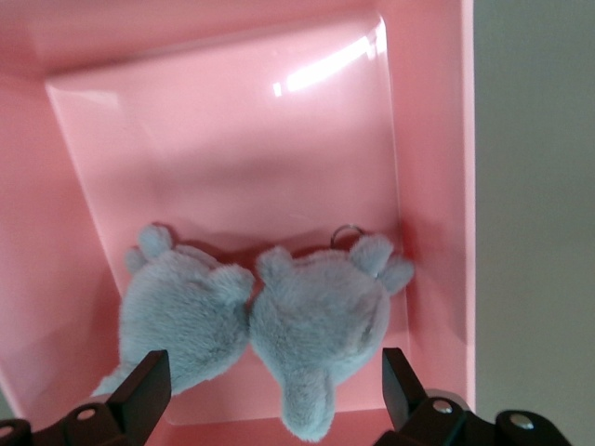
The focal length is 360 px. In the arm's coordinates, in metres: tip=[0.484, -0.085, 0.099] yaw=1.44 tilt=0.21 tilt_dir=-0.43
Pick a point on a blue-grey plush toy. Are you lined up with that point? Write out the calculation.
Blue-grey plush toy: pixel (321, 310)
Where the gripper would land: (285, 297)
Offset right in the picture ~ 0.022 m
Offset up in the picture ~ -0.003 m
Picture right, in the arm's axes = (cos(yaw), sin(yaw)) = (cos(1.44), sin(1.44)) = (0.130, 0.991)
Picture up, in the arm's axes = (-sin(yaw), cos(yaw)) = (-0.991, 0.130)
Move = offset right * picture right + offset up * picture up = 0.022 * (0.130, 0.991) + (-0.003) * (-0.991, 0.130) = (0.006, 0.021) m
Goal = tip + move = (0.484, -0.085) + (0.006, 0.021) = (0.490, -0.064) m
Distance to move = sqrt(0.006**2 + 0.021**2) = 0.022 m
Lined up (within 0.02 m)? 0.022 >= 0.02, so no
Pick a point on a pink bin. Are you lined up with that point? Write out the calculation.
Pink bin: pixel (253, 125)
Where the gripper would land: (285, 297)
Offset right in the picture ~ -0.023 m
Offset up in the picture ~ 0.097 m
Picture right, in the arm's axes = (cos(yaw), sin(yaw)) = (cos(1.44), sin(1.44)) = (0.130, 0.991)
Picture up, in the arm's axes = (-sin(yaw), cos(yaw)) = (-0.991, 0.130)
Move = offset right * picture right + offset up * picture up = -0.023 * (0.130, 0.991) + 0.097 * (-0.991, 0.130) = (-0.099, -0.010) m
Goal = tip + move = (0.484, -0.085) + (-0.099, -0.010) = (0.385, -0.095) m
Distance to move = sqrt((-0.099)**2 + (-0.010)**2) = 0.100 m
Lined up (within 0.02 m)? 0.100 >= 0.02, so no
